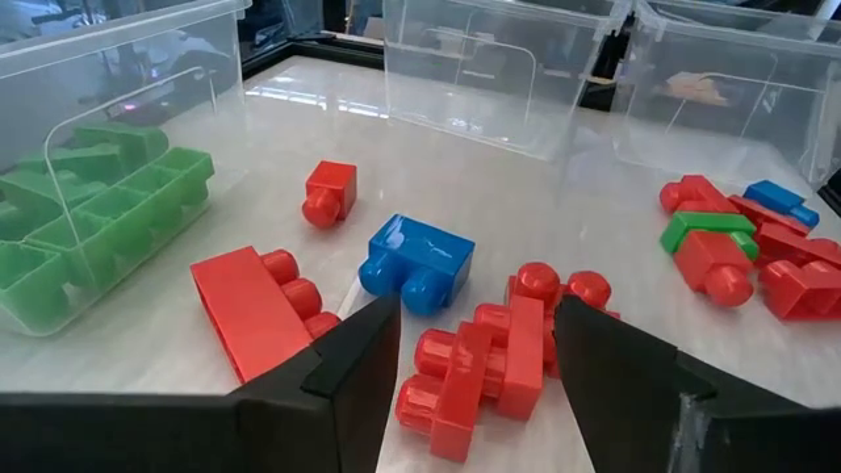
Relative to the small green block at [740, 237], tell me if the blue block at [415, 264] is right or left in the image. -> left
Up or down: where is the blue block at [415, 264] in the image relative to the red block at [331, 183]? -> down
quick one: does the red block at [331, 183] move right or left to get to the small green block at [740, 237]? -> right
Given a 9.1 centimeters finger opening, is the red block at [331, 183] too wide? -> no
